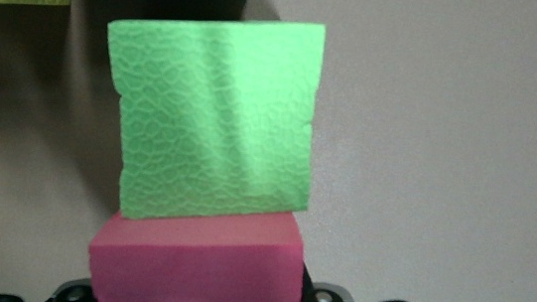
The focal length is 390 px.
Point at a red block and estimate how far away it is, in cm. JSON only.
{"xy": [194, 283], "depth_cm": 10.7}
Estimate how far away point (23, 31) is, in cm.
15.3
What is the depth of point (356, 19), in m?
0.165
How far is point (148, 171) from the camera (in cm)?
11.4
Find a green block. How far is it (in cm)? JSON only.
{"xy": [216, 118], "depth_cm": 11.0}
